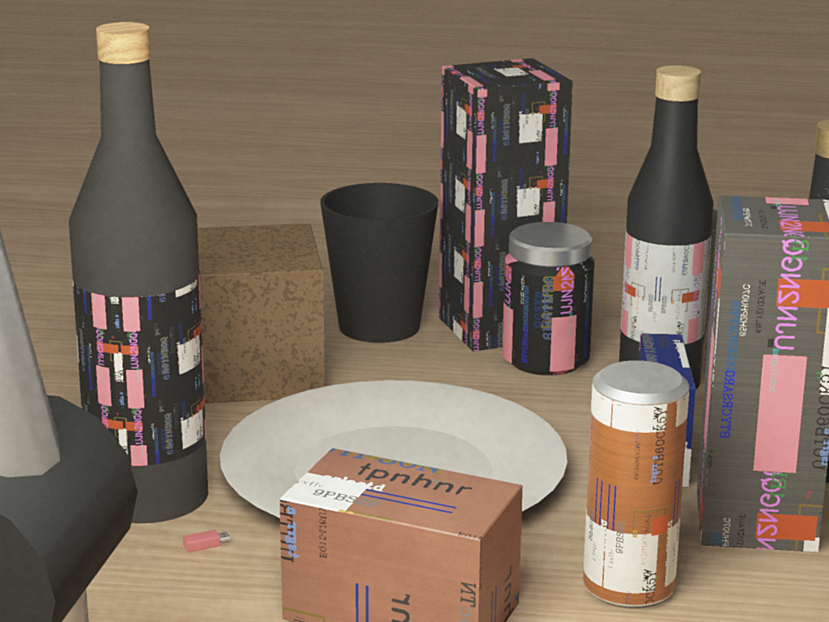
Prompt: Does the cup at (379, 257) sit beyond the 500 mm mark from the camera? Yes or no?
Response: yes

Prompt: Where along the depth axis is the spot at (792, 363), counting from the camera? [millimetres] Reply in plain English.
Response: The depth of the spot at (792, 363) is 1035 mm.

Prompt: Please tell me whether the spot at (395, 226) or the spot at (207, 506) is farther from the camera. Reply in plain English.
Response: Of the spot at (395, 226) and the spot at (207, 506), the camera is farther from the spot at (395, 226).

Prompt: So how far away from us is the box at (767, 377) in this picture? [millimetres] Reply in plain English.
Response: From where the picture was taken, the box at (767, 377) is about 1040 mm away.

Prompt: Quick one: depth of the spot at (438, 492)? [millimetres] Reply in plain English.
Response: From where the picture was taken, the spot at (438, 492) is about 984 mm away.

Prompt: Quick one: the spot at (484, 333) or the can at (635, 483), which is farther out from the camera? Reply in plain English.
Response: In this photo, of the can at (635, 483) and the spot at (484, 333), the more distant one is the spot at (484, 333).

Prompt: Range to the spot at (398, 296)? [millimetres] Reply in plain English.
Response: Looking through the camera, the spot at (398, 296) is about 1355 mm away.

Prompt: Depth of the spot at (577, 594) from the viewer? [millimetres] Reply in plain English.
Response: The distance from the camera to the spot at (577, 594) is 1032 mm.

